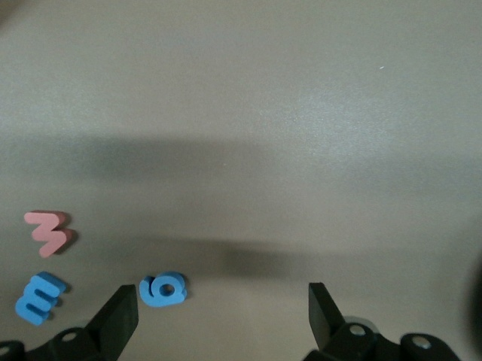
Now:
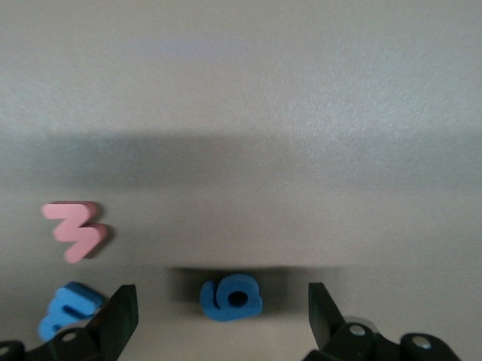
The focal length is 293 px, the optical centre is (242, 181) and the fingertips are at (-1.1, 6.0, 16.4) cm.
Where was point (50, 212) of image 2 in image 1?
[30, 218]
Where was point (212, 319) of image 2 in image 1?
[148, 304]
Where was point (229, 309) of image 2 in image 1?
[160, 297]
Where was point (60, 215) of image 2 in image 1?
[37, 221]
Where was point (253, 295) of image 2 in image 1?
[179, 287]
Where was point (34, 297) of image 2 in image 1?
[13, 282]
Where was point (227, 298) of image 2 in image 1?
[159, 289]
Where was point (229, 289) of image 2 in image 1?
[161, 282]
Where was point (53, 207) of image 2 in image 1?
[32, 215]
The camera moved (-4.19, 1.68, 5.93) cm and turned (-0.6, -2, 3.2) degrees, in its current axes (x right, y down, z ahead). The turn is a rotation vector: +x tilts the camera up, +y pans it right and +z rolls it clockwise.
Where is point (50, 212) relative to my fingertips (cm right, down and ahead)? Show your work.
Match in image 1: (30, 218)
Lens distortion: small, but the point shifts too little to triangulate reliably
Depth by eye ≈ 15.8 cm
Right of the camera = (x - centre x) · depth / focal length = (50 - 242) · 15.8 / 293 = -10.4 cm
Down from the camera = (y - centre y) · depth / focal length = (212 - 181) · 15.8 / 293 = 1.7 cm
Offset = (right, down, depth) - fingertips = (-10.4, 1.7, 15.8) - (-1.1, 6.0, 16.4) = (-9.3, -4.3, -0.6) cm
Is that point where the fingertips would close? no
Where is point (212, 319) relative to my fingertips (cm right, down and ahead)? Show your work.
Match in image 1: (148, 304)
Lens distortion: small
Without the rotation = (148, 304) rotated by (0.6, 2, -3.2) degrees = (166, 304)
Disparity in x = 166 - 212 = -46 px
Pixels from centre = 166 - 242 = -76 px
Depth = (focal length · move right - pixels from centre · move ahead) / disparity = (293 · (-4.19) - (-76) · 5.93) / (-46) = (-1227.67 - (-450.68)) / (-46) = -776.99 / (-46) = 16.9 cm
Right of the camera = (x - centre x) · depth / focal length = (212 - 242) · 16.9 / 293 = -1.7 cm
Down from the camera = (y - centre y) · depth / focal length = (319 - 181) · 16.9 / 293 = 8.0 cm
Offset = (right, down, depth) - fingertips = (-1.7, 8.0, 16.9) - (-1.1, 6.0, 16.4) = (-0.6, 2.0, 0.5) cm
Is that point where the fingertips would close? no
